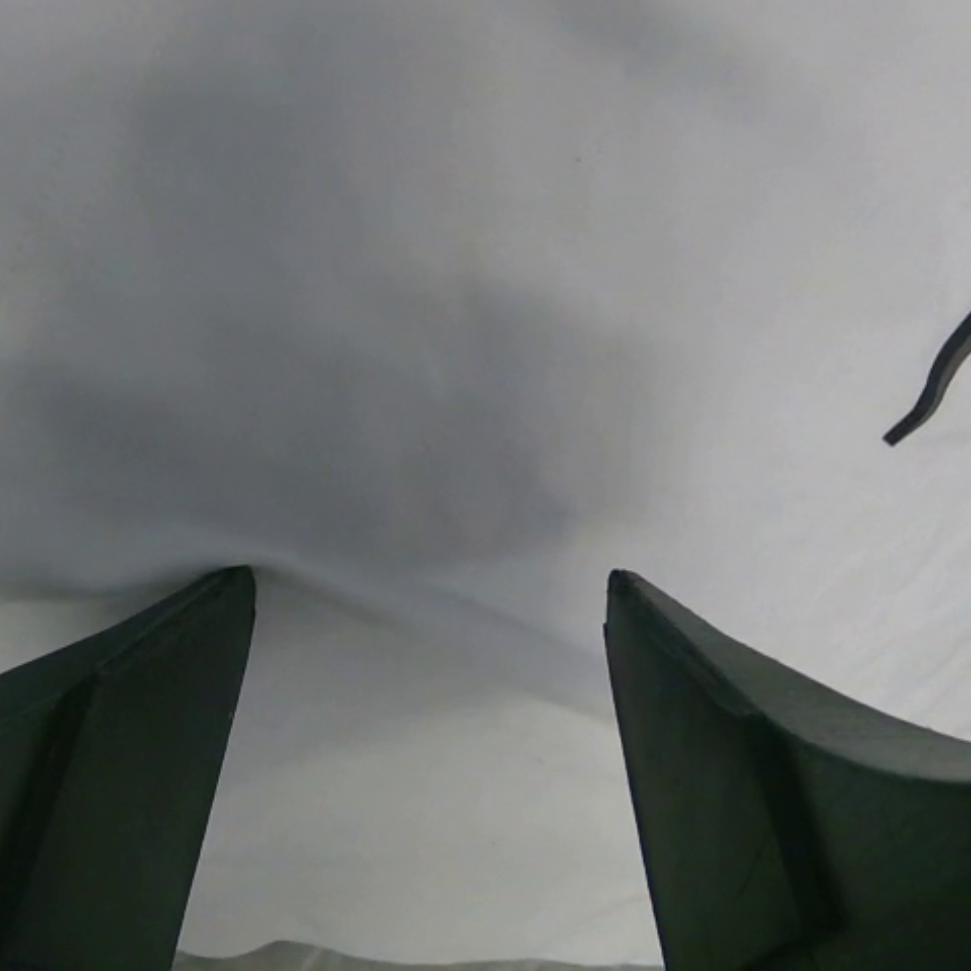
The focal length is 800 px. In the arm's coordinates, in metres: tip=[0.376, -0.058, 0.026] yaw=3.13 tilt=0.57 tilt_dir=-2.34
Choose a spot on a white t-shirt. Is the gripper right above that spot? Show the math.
White t-shirt: pixel (439, 312)
Where the gripper would land: (396, 543)
Gap right in the picture ~ 0.009 m
Gap up in the picture ~ 0.047 m
Picture right, in the arm's axes = (cos(yaw), sin(yaw)) = (cos(3.13), sin(3.13)) = (-1.000, 0.012)
Picture up, in the arm's axes = (-sin(yaw), cos(yaw)) = (-0.012, -1.000)
Move = gap right * picture right + gap up * picture up = 0.009 * (-1.000, 0.012) + 0.047 * (-0.012, -1.000) = (-0.010, -0.047) m
Target = tip + move = (0.376, -0.058) + (-0.010, -0.047) = (0.366, -0.105) m
Distance to move = sqrt((-0.010)**2 + (-0.047)**2) = 0.048 m
Lined up (within 0.02 m)? 0.048 >= 0.02, so no
